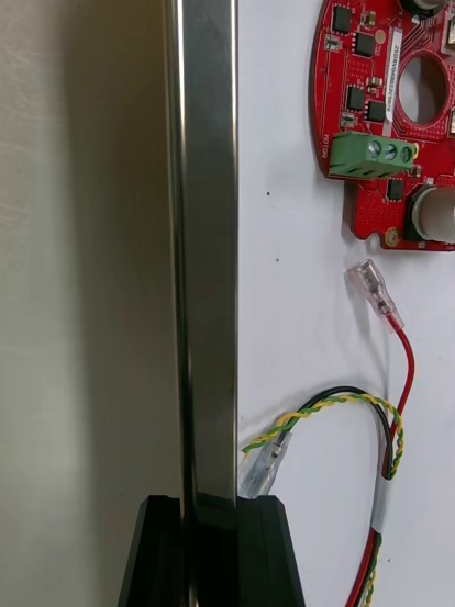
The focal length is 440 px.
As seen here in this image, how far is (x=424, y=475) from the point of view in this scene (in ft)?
0.683

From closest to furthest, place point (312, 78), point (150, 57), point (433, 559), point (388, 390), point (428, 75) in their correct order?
point (150, 57) < point (312, 78) < point (428, 75) < point (388, 390) < point (433, 559)

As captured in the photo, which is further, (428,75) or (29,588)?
(428,75)

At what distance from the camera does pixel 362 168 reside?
141 millimetres

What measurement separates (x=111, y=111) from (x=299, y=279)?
0.081 m

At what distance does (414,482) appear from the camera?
0.675ft

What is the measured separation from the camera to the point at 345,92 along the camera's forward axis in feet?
0.464

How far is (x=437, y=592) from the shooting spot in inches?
9.29

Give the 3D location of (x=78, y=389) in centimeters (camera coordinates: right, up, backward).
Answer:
(-4.3, -2.5, -12.3)

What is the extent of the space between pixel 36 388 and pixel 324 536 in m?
0.140

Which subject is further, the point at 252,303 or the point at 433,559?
the point at 433,559

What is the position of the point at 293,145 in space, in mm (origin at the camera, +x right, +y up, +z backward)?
(21, 51, -139)

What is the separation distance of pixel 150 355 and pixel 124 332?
11 millimetres

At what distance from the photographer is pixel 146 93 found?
0.114 meters

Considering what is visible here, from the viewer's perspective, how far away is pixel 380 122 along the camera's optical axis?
0.489 feet

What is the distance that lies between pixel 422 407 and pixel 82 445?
0.483ft

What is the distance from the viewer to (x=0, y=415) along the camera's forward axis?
11.5 cm

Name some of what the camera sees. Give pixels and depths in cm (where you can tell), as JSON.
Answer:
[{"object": "circuit board", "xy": [394, 101], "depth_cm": 15.0}, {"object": "metal tray", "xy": [207, 221]}]
